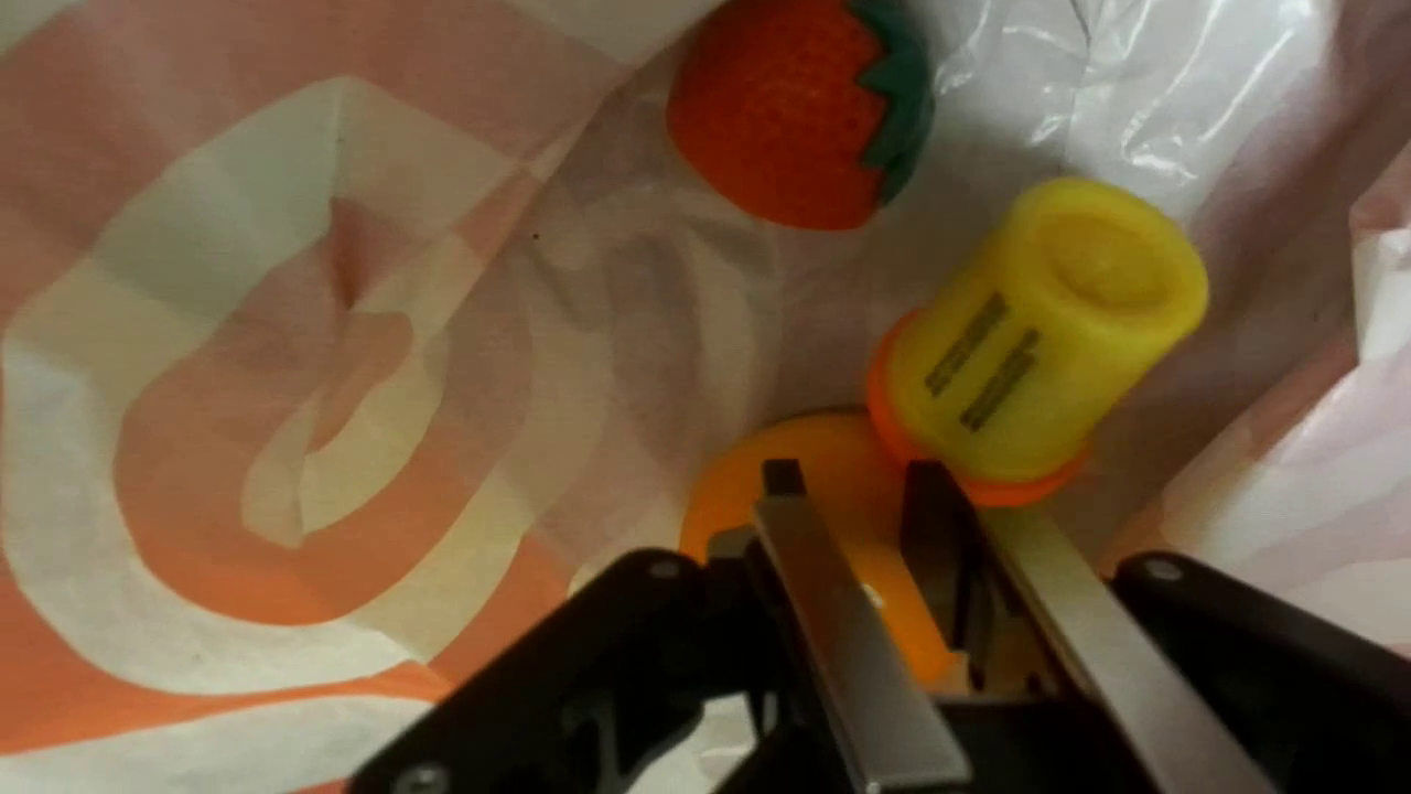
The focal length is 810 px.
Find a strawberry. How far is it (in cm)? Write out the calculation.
Position in the image: (772, 122)
Edge pixels: (666, 115), (933, 115)
Apparent size = 933 - 666 = 267 px
True size ~ 5.1 cm
Distance = focal length * true size / apparent size = 810 * 5.1 / 267 = 15.5 cm
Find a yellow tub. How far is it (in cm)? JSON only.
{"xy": [1036, 320], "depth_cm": 13.2}
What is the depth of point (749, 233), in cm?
18.8
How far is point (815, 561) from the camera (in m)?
0.122
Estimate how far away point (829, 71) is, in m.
0.140
